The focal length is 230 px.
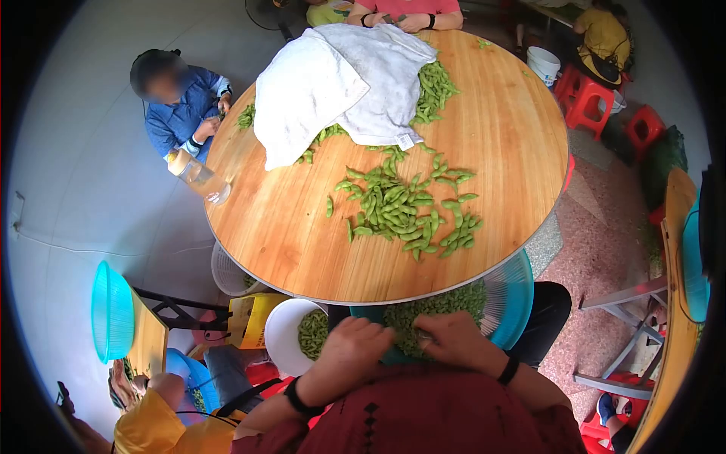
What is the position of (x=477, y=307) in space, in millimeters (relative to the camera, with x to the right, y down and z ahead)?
(297, 218, 521)

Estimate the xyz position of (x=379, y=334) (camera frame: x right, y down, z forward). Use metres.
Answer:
(0.023, 0.149, 0.287)

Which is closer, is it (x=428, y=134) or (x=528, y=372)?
(x=528, y=372)

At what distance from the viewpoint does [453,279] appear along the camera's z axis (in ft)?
1.132

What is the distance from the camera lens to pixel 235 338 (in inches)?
31.76

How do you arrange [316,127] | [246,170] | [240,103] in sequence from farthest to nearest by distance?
[240,103] → [246,170] → [316,127]

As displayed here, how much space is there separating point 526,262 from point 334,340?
40.4 cm

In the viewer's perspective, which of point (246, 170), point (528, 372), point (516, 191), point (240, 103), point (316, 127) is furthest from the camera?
point (240, 103)

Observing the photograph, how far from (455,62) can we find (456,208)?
533 millimetres

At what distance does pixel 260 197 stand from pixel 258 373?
95.9 centimetres

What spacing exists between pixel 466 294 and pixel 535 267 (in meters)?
0.702

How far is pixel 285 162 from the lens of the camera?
50.9 cm

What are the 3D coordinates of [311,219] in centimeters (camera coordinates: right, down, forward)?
(-9.8, -0.7, 45.0)

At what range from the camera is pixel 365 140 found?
1.552 ft

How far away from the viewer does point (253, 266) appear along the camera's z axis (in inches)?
17.38

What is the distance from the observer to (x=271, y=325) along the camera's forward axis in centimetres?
76.7

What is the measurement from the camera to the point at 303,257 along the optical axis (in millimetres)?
422

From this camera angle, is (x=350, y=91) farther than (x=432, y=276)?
Yes

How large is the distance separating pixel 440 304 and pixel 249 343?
0.748 metres

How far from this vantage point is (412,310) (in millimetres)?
568

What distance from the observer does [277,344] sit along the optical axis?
0.751 m

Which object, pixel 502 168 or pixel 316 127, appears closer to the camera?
pixel 502 168

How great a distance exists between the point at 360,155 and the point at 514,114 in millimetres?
400
